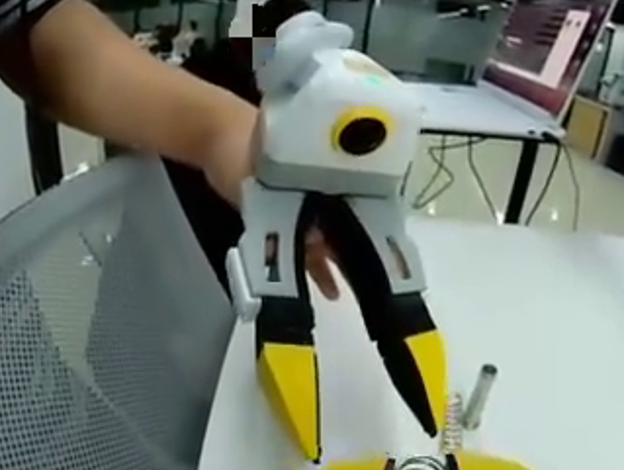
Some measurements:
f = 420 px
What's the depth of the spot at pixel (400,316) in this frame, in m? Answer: 0.184
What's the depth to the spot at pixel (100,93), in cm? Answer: 25.4
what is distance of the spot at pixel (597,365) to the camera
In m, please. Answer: 0.308
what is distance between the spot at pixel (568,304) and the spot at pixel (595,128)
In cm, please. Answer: 523.1
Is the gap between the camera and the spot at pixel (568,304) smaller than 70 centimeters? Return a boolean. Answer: True
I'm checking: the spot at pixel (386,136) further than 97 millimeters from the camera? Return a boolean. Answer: True
